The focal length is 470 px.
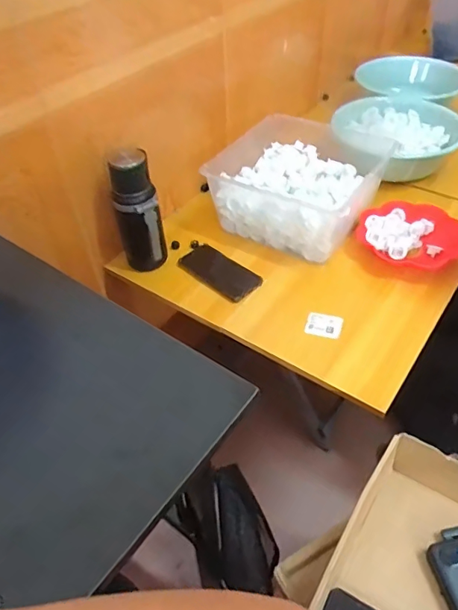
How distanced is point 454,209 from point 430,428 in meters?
0.489

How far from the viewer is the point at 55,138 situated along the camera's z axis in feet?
2.395

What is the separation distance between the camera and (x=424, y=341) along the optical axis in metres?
0.763

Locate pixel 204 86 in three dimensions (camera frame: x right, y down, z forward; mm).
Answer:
(-50, -452, 976)

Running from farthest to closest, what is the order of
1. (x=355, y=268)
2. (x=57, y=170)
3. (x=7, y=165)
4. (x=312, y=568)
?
(x=355, y=268) > (x=57, y=170) > (x=7, y=165) > (x=312, y=568)

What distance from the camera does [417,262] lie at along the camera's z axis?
2.913 ft

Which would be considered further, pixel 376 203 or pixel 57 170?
pixel 376 203

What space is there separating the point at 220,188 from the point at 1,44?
1.425 ft

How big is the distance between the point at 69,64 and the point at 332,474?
0.999 m

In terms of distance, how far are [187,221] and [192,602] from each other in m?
0.875

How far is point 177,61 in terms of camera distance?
867 millimetres

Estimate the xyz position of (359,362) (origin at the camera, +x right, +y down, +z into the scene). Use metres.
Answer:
(0.205, 0.090, 0.740)

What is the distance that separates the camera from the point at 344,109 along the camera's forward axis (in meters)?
1.147

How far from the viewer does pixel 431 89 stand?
134.3cm

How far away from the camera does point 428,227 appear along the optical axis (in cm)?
93.9

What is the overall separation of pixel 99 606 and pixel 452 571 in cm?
49.4

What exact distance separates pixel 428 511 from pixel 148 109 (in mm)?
781

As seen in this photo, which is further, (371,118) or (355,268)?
(371,118)

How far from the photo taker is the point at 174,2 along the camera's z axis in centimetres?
86.0

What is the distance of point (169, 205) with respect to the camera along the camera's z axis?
41.43 inches

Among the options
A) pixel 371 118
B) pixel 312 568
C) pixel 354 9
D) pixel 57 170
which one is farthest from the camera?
pixel 354 9

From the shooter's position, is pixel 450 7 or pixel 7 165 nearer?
pixel 7 165

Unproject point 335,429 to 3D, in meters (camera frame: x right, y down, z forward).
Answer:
(0.250, 0.293, 1.109)
